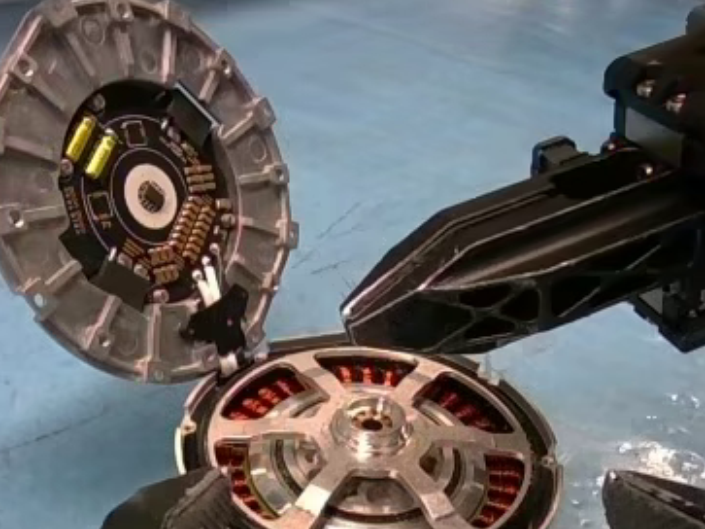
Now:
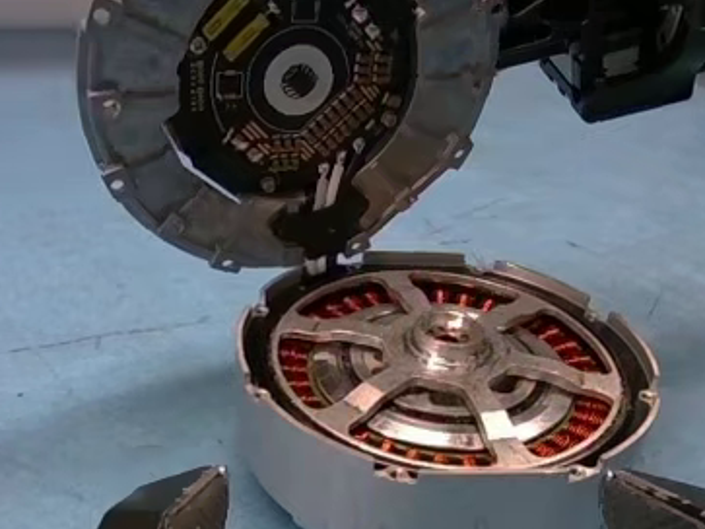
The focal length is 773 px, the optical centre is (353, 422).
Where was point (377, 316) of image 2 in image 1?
[297, 407]
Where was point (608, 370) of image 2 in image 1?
[512, 427]
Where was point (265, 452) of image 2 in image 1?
out of view
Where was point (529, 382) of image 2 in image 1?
[447, 461]
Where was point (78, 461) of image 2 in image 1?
out of view
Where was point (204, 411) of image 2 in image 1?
hidden
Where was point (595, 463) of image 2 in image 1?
out of view
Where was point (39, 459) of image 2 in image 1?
out of view
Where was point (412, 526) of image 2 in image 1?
out of view
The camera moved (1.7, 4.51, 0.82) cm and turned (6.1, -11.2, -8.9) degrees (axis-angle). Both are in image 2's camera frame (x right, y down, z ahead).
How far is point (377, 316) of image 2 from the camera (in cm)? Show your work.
In image 1: (297, 407)
Lens distortion: small
With the camera's turn undone = (297, 407) rotated by (-6.1, 11.2, 8.9) degrees = (445, 493)
Shift in y = 493 - 316 = 177 px
Pixels from centre = 493 - 422 = 71 px
Depth = (focal length * move down - pixels from centre * move ahead) / shift = (773 * 4.51 - 71 * 0.82) / 177 = (3486.23 - 58.22) / 177 = 3428.01 / 177 = 19.4 cm
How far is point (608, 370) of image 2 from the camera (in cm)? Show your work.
In image 1: (512, 427)
Lens distortion: small
With the camera's turn undone = (512, 427) rotated by (-6.1, 11.2, 8.9) degrees = (670, 551)
Shift in y = 551 - 370 = 181 px
Pixels from centre = 551 - 422 = 129 px
Depth = (focal length * move down - pixels from centre * move ahead) / shift = (773 * 4.51 - 129 * 0.82) / 181 = (3486.23 - 105.78) / 181 = 3380.45 / 181 = 18.7 cm
